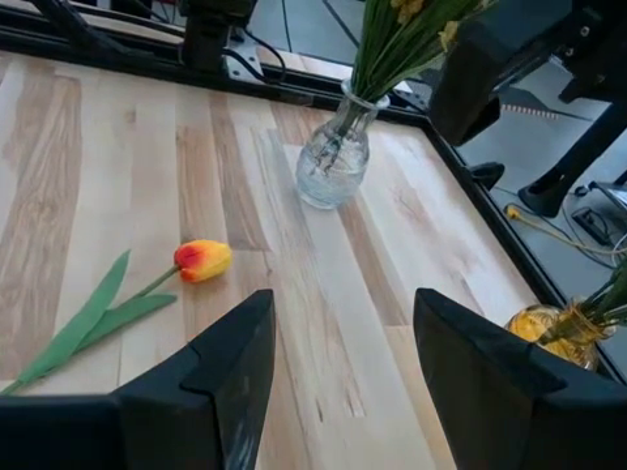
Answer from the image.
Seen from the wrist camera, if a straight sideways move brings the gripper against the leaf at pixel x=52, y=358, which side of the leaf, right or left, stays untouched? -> Left
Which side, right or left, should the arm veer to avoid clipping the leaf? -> Right
